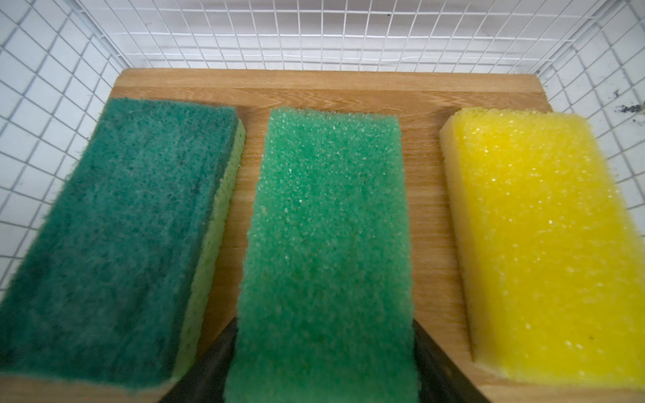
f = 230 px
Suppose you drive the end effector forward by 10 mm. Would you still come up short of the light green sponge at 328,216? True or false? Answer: True
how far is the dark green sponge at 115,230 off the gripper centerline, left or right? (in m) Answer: 0.085 m left
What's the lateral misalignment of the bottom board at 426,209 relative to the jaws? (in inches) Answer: 2.3 in right
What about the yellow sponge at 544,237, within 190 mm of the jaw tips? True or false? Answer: True
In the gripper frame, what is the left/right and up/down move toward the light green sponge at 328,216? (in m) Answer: 0.004 m right, then 0.038 m up
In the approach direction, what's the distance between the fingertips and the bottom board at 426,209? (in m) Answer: 0.044 m
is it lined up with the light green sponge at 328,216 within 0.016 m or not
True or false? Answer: False
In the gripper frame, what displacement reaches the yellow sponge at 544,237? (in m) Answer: 0.096 m right, then 0.030 m up, then 0.016 m forward
